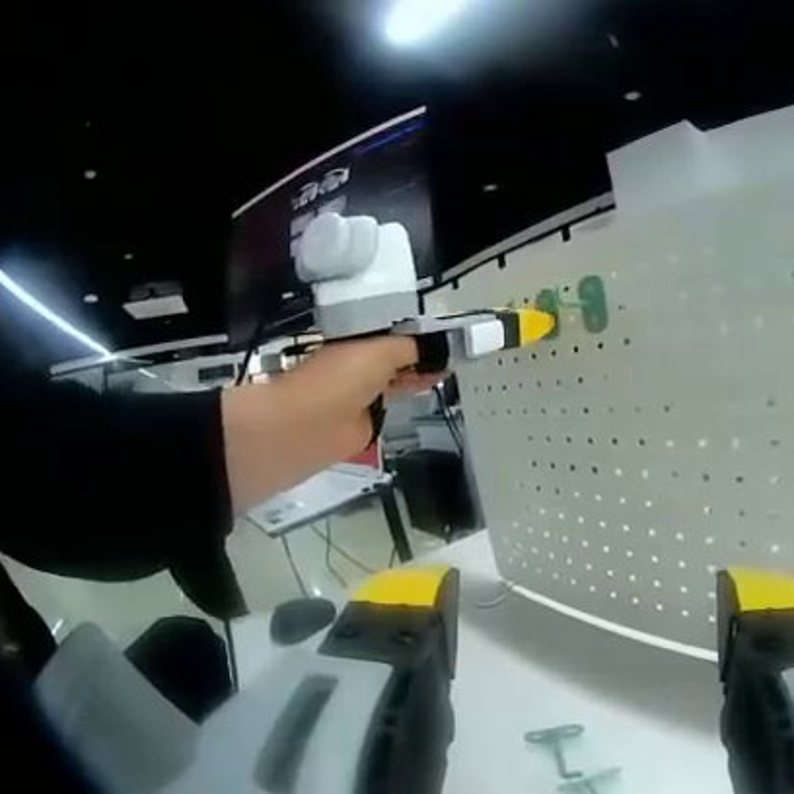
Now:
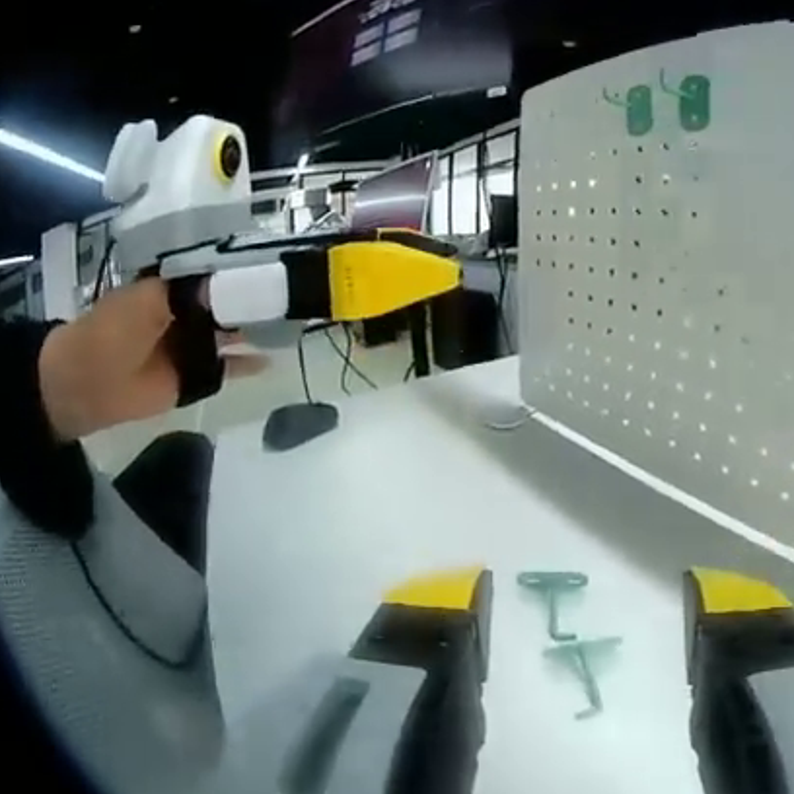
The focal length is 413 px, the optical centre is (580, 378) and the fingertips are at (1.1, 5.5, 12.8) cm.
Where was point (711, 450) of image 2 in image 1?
[693, 582]
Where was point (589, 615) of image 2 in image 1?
[592, 755]
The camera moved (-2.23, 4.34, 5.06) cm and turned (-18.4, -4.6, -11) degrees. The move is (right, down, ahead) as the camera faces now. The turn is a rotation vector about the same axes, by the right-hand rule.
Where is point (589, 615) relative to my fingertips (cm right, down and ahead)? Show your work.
Same point in image 1: (592, 755)
Lens distortion: too large to triangulate
Depth by eye: about 22.3 cm
Right of the camera: about 0.5 cm
Down from the camera: about 14.5 cm
From the fingertips = (right, down, depth) - fingertips = (0.5, 14.5, 22.3) - (1.1, 5.5, 12.8) = (-0.6, 9.0, 9.5) cm
Between the fingers? no
